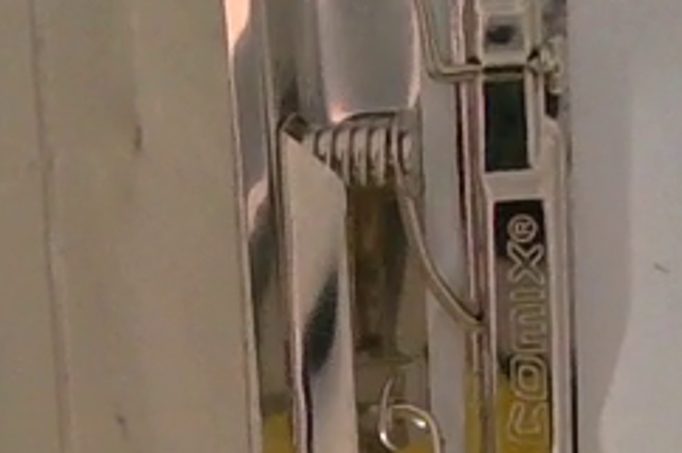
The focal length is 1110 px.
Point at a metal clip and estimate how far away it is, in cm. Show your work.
Position in the image: (336, 32)
Endpoints: (246, 249), (566, 226)
Size in the image = √((566 - 246)² + (249 - 226)²) = 321 px
True size ≈ 3.0 cm
Depth = focal length × true size / size in the image = 1110 × 3.0 / 321 = 10.4 cm
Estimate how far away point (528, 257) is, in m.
0.103
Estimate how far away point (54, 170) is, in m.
0.107
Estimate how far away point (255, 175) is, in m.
0.100
